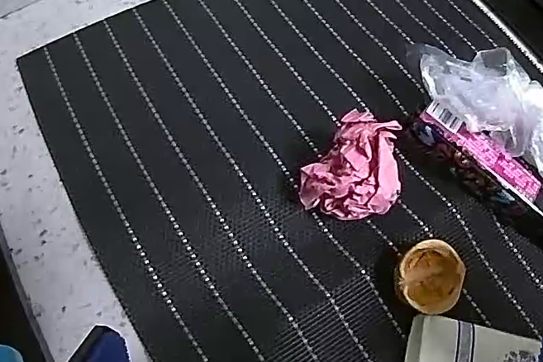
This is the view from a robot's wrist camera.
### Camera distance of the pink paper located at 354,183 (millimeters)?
Its depth is about 218 millimeters.

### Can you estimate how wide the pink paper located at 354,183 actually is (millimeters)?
The pink paper located at 354,183: about 40 millimeters.

